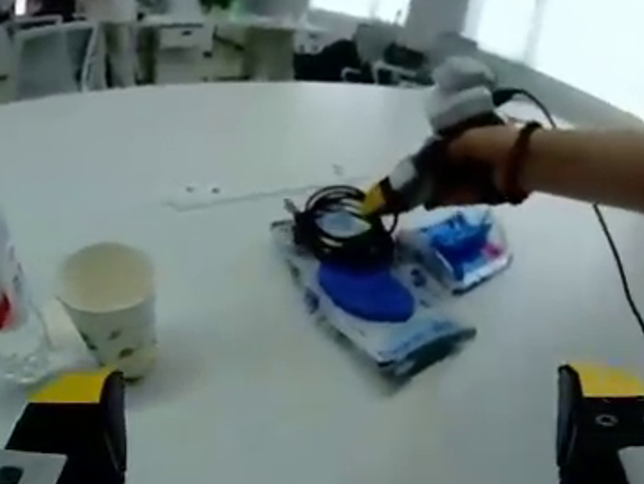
Operator: Check whether the distance from the camera to the spot at pixel [406, 329] exceeds 20 centimeters.
Options: Yes | No
Robot: Yes
Operator: Check whether the distance from the camera to the spot at pixel [415, 342] exceeds 50 centimeters.
Options: No | Yes
Robot: No
Operator: Check whether the distance from the camera to the smaller blue packet at [462, 246] exceeds 20 centimeters.
Options: No | Yes
Robot: Yes
Operator: Check whether the distance from the camera to the spot at pixel [506, 315] exceeds 17 centimeters.
Options: No | Yes
Robot: Yes
Operator: Check whether the distance from the camera to the spot at pixel [376, 381] exceeds 10 centimeters.
Options: Yes | No
Robot: Yes
